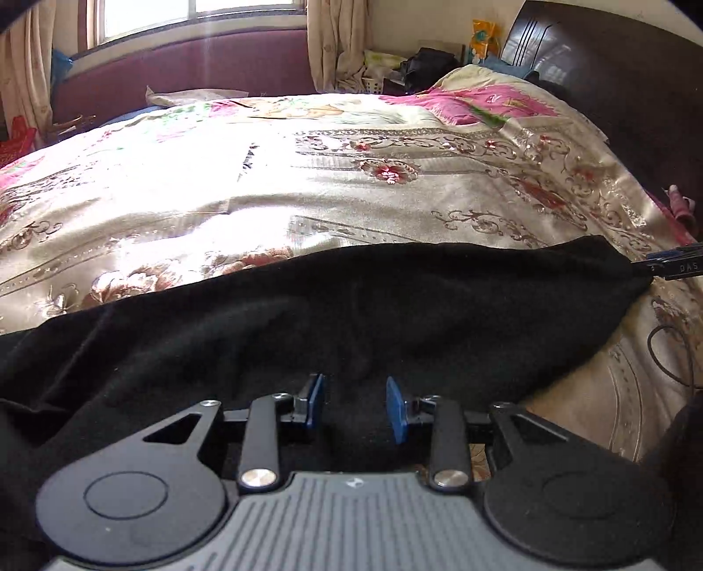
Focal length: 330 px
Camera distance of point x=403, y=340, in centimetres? 21.4 centimetres
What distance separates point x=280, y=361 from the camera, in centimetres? 19.5 centimetres
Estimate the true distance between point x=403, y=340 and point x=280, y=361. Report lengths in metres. 0.080 metres
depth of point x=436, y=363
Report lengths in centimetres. 20.8 centimetres
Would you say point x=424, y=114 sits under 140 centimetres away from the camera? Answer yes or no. Yes
